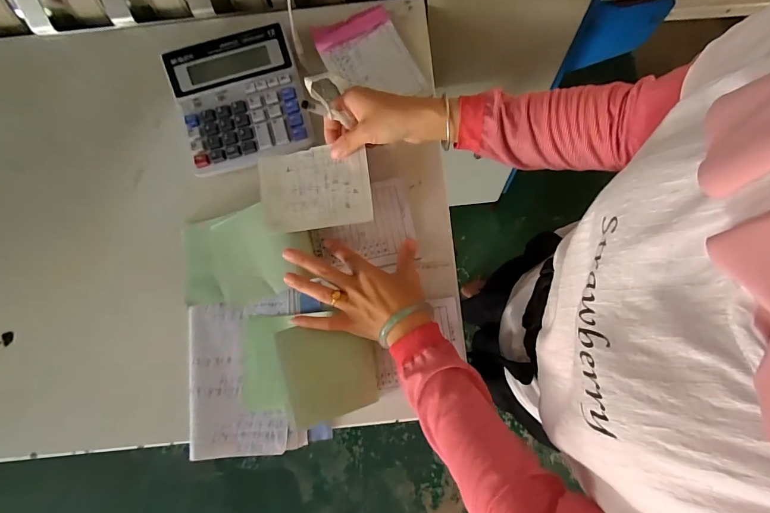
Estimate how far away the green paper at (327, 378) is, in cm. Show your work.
Edges: (281, 371), (377, 371)
Physical size ≈ 10.2 cm
Apparent size = 377 - 281 = 96 px
Focal length ≈ 390 px
Depth = focal length × physical size / apparent size = 390 × 10.2 / 96 = 41.4 cm
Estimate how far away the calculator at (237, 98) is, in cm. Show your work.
Edges: (216, 38), (254, 163)
Physical size ≈ 16.5 cm
Apparent size = √((254 - 216)² + (163 - 38)²) = 131 px
Depth = focal length × physical size / apparent size = 390 × 16.5 / 131 = 49.1 cm
